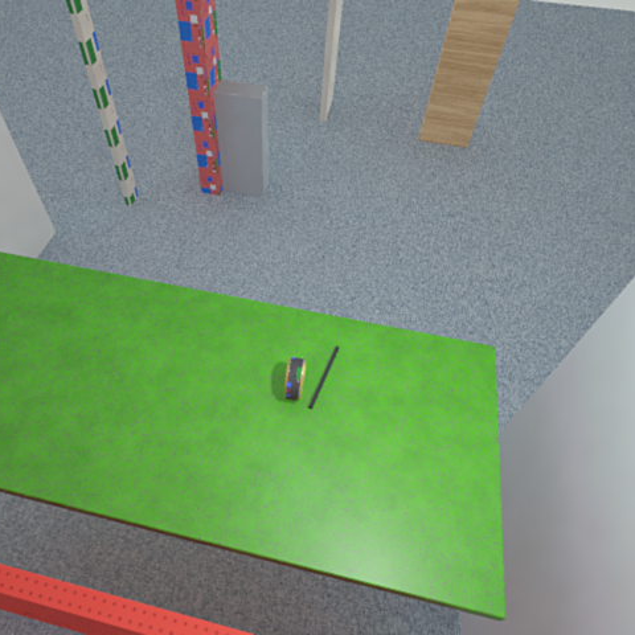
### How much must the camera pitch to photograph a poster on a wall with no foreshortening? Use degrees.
52°

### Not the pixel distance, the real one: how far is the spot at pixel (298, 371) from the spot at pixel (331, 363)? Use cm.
12.5 cm

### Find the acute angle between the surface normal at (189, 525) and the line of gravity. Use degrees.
0°

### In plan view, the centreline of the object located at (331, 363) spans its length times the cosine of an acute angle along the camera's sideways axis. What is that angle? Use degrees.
69°

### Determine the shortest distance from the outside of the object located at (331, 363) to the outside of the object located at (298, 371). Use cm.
2.0 cm

